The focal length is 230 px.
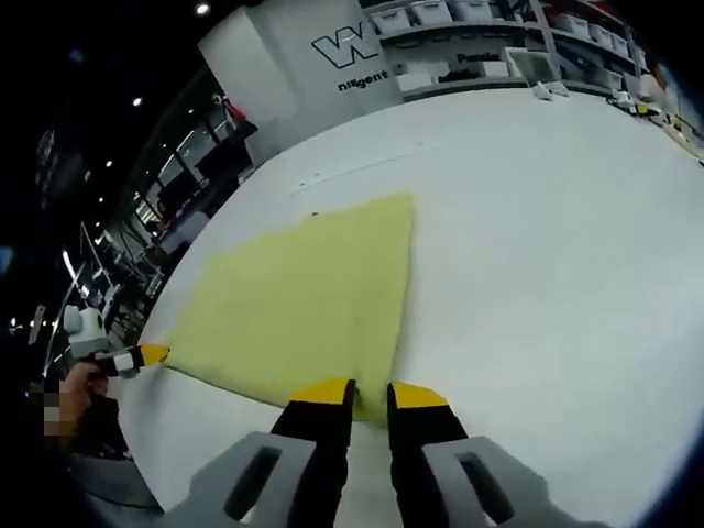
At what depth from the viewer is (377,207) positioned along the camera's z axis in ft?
0.780

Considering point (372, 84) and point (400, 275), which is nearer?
point (400, 275)

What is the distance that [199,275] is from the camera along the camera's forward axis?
1.221 feet

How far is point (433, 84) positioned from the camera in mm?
1292

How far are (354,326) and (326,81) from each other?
2651 mm

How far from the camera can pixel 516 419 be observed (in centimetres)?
8.2

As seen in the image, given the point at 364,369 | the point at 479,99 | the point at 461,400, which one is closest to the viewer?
the point at 461,400

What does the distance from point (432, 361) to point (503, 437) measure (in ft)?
0.204

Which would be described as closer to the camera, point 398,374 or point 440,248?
point 398,374

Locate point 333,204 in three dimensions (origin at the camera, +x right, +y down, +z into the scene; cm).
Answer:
(-4.2, -9.8, 30.4)

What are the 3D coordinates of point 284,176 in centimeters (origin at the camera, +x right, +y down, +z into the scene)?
(-21.4, -26.4, 55.1)

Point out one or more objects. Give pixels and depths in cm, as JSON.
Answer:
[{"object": "worktop", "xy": [550, 253], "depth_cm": 13.0}, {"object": "garment", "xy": [297, 303], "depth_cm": 18.4}]

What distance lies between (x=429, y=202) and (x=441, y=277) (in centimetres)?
9.9

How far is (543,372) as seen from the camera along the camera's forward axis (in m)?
0.089

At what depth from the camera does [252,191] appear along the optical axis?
612 millimetres

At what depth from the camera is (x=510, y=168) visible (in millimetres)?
210

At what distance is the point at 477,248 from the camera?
163 mm

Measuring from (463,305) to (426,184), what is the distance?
0.167 meters
